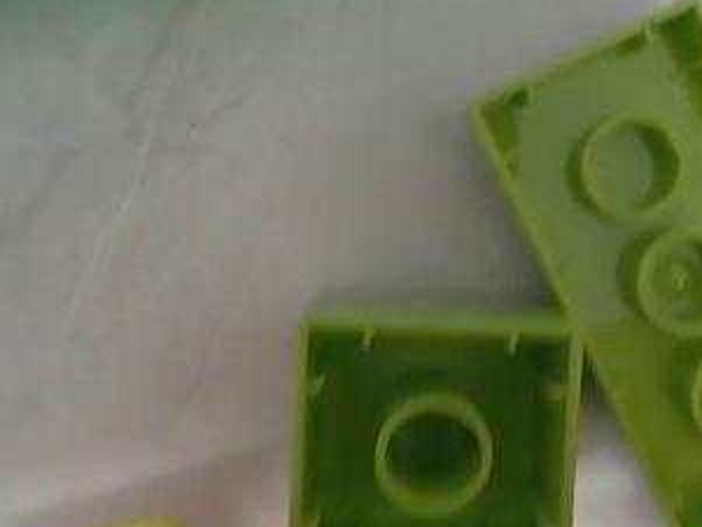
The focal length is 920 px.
quick q: the point at [73, 246] under 0.18 metres from the cam? yes
Report the depth value at the point at [418, 462]. Reply in plain English. The point at [418, 462] lies at roughly 0.11 metres from the camera.
What distance is there between the point at [225, 374] and the point at [418, 462]? Reply in plain English. Between the point at [225, 374] and the point at [418, 462], the distance is 0.03 metres.
Give me the direct distance from the point at [108, 514] to the point at [565, 525]. Reply in plain English. The Euclidean distance from the point at [108, 514] to the point at [565, 525] measures 0.06 metres.
Let me know the depth of the point at [108, 514]. Reply in plain English. The camera is separated from the point at [108, 514] by 0.13 metres.
0.057 metres: is the point at [430, 33] farther than that from the camera? yes
what is distance of the point at [474, 12] to the camera
Reply in plain English. The point at [474, 12] is at a depth of 0.12 metres.
Distance of the point at [565, 525] from the lens? Reply in plain English. Measured from the camera, the point at [565, 525] is 0.10 metres away.
